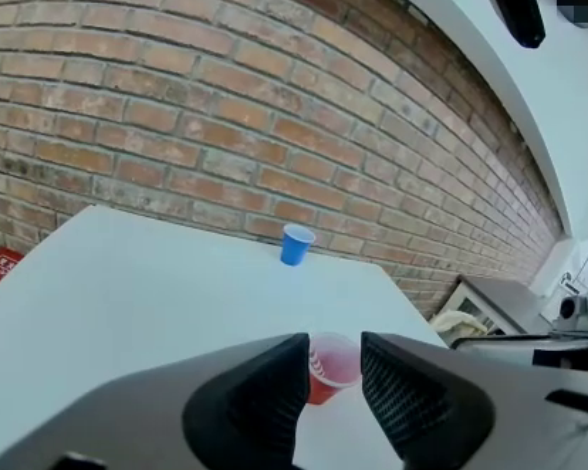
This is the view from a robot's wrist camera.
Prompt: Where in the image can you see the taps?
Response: I can't tell, because I don't see any taps.

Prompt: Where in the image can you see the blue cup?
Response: (296, 244)

